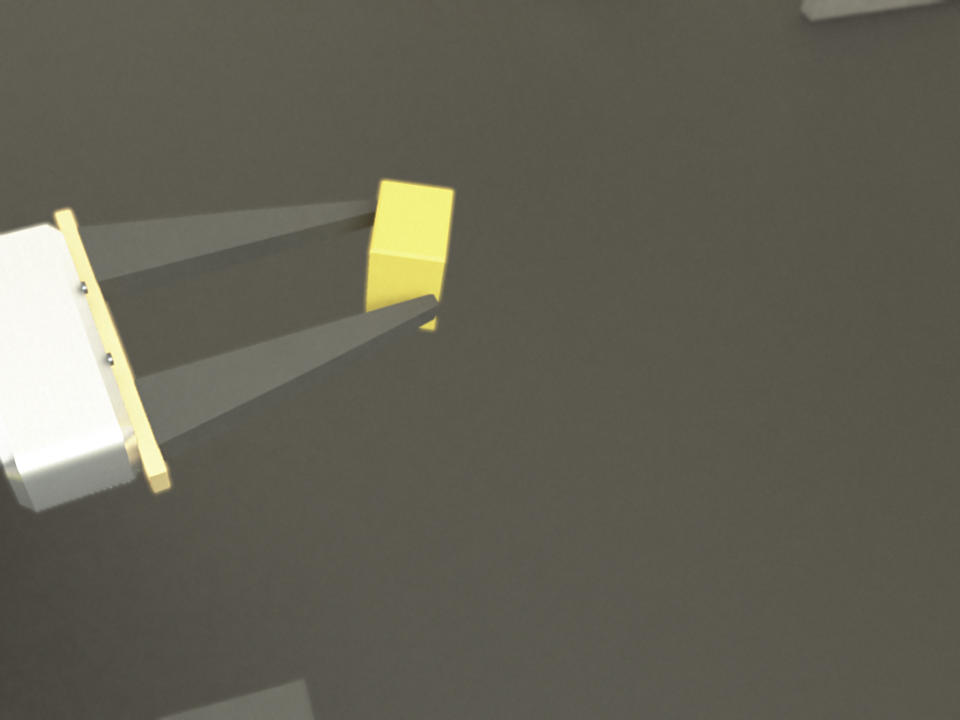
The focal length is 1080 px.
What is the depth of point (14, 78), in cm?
246.2
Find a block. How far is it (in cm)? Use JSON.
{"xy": [408, 244], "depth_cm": 40.8}
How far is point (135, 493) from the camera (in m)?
1.689
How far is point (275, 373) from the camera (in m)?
0.387
